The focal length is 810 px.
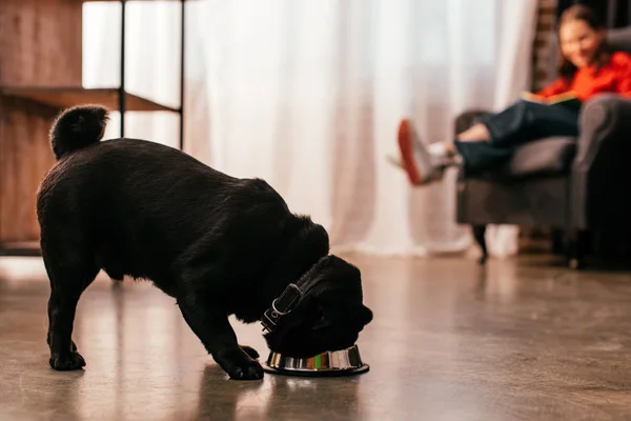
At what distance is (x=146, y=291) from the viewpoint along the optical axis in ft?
7.39

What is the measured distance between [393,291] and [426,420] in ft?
4.79

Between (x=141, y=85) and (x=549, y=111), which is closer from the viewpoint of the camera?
(x=549, y=111)

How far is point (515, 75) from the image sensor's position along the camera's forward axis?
4.09 m

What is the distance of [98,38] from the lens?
4152mm

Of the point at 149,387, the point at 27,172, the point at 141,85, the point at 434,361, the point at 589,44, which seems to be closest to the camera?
the point at 149,387

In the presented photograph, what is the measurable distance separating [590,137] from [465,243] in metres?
1.22

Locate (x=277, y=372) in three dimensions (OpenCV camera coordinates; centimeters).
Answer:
(-6, 24, 119)

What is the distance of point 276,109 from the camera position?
4168mm

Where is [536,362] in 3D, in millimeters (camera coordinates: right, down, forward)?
(360, 247, 1321)

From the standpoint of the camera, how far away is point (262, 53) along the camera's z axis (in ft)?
13.8

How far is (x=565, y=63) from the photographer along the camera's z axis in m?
3.77

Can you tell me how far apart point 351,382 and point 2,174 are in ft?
6.59

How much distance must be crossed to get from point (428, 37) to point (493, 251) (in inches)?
44.6

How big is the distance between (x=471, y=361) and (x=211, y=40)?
3.20 meters

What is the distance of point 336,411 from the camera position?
0.98 meters

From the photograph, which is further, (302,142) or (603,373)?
(302,142)

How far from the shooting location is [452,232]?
13.5ft

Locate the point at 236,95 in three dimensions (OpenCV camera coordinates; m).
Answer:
(-0.41, -0.60, 4.20)

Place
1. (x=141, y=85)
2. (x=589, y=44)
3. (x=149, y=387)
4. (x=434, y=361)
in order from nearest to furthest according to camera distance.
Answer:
(x=149, y=387) → (x=434, y=361) → (x=589, y=44) → (x=141, y=85)

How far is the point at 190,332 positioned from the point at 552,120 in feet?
7.09

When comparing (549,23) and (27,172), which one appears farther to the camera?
(549,23)

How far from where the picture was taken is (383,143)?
4133 mm
